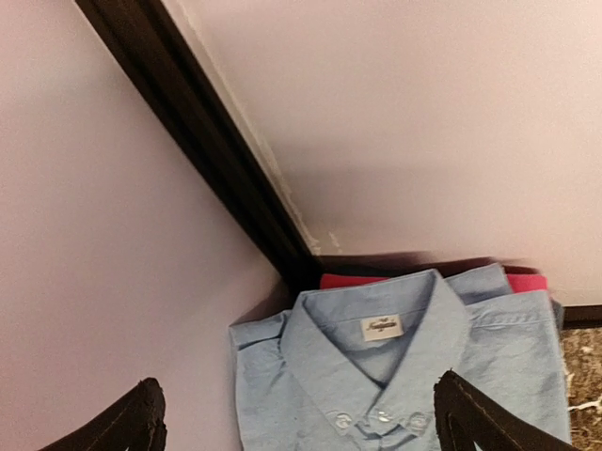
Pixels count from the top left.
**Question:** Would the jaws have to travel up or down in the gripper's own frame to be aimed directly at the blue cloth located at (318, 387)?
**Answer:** Move the gripper down.

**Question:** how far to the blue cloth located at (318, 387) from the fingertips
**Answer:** Looks like 0.163 m.

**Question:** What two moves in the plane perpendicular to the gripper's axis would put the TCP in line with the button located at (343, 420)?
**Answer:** Move the gripper 0.037 m to the right and 0.143 m down.

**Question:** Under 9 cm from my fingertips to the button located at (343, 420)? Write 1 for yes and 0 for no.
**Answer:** 0

